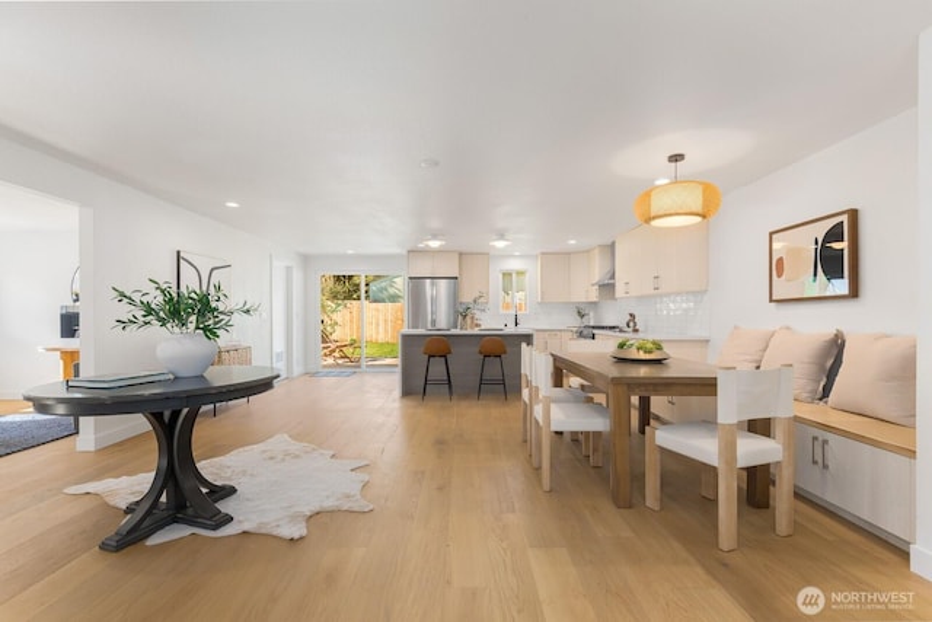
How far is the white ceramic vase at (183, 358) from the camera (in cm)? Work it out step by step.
Edges: (156, 353), (217, 353)
True size ≈ 35.3 cm
Size in pixels = 217 − 156 = 61 px
Focal length ≈ 450 px
Depth = focal length × true size ÷ size in pixels = 450 × 35.3 ÷ 61 = 260.4 cm
